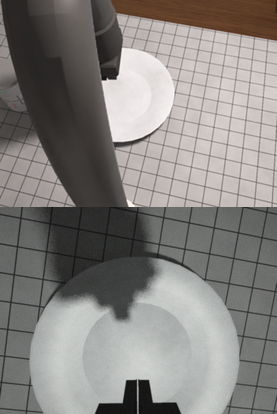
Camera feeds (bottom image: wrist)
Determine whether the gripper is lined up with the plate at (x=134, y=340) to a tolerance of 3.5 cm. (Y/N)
Y.
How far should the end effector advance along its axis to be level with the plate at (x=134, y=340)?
The plate at (x=134, y=340) lies ahead of the gripper tips, along the gripper axis, by 9.0 cm.
